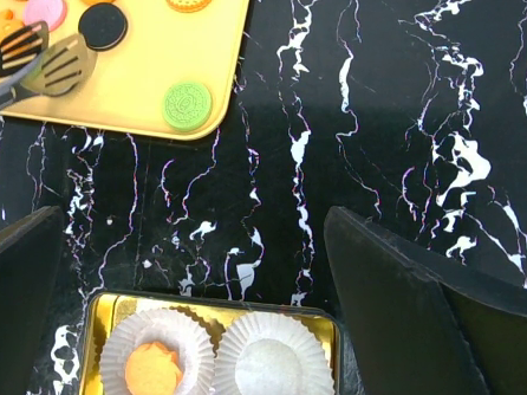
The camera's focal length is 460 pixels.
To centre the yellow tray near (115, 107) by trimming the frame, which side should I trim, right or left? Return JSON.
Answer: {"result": "right"}
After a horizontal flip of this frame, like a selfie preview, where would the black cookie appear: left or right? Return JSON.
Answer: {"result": "right"}
